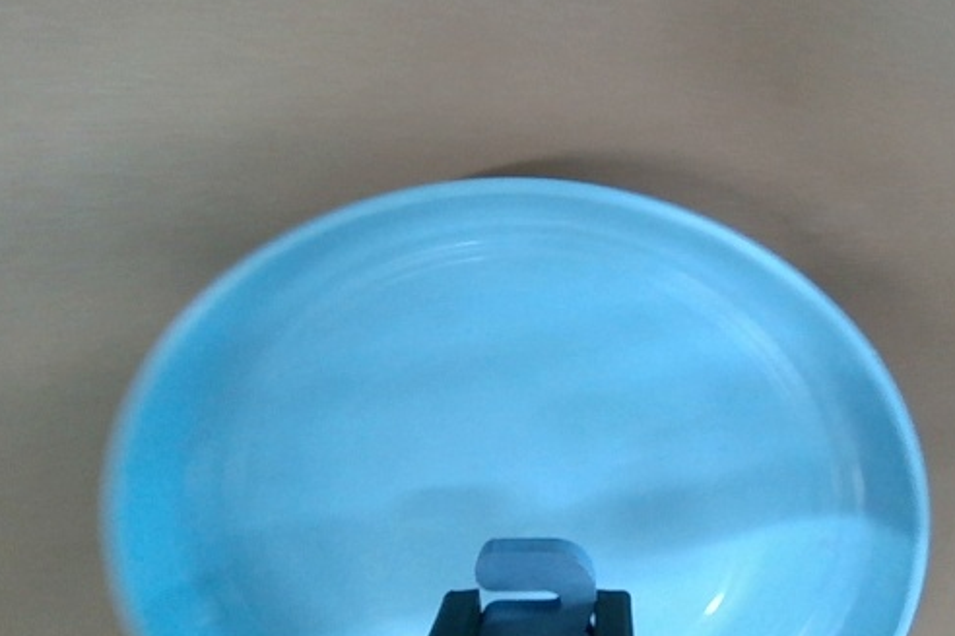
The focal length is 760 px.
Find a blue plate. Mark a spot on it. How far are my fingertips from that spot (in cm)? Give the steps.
Where the fingertips would meet: at (537, 633), depth ≈ 16.4 cm
Blue plate: at (455, 365), depth ≈ 18.4 cm
Ahead = object depth - fingertip depth = 18.4 - 16.4 = 2.0 cm
Right of the fingertips ≈ -2.1 cm
Down from the fingertips ≈ -5.8 cm
Straight-line distance = √(ahead² + right² + down²) = √(2.0² + (-2.1)² + (-5.8)²) = 6.5 cm
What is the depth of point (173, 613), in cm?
19.1
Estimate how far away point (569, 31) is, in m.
0.16
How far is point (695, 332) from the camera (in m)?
0.18
